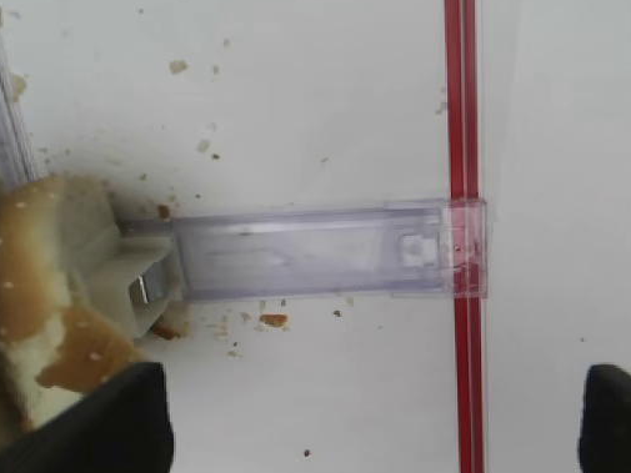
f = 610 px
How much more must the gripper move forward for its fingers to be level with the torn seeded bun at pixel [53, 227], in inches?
2.1 in
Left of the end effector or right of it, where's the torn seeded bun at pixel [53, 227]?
left
